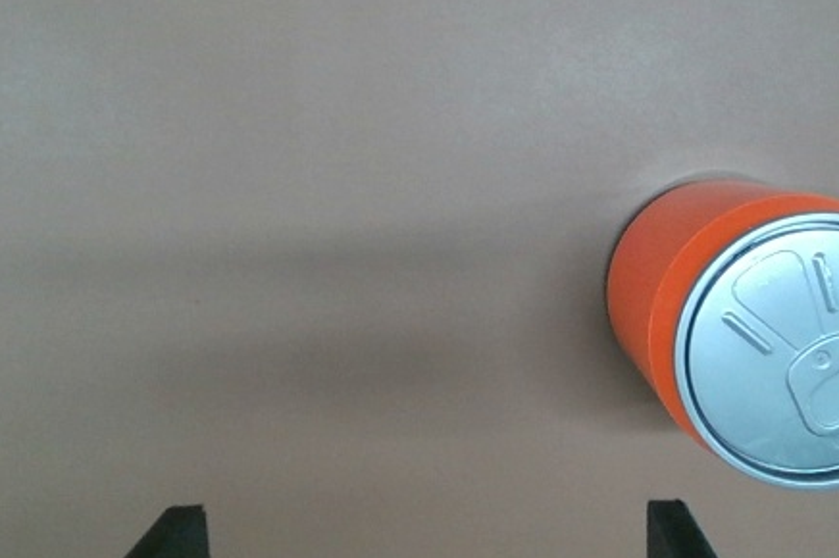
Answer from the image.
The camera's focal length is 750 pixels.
Question: Tell me whether the jaws would still fall short of the orange can at (782, 343) once pushed 200 mm along their axis. True or false?
Answer: true

Question: Is the target, the orange can at (782, 343), left or right of where the fingers are?
Answer: right

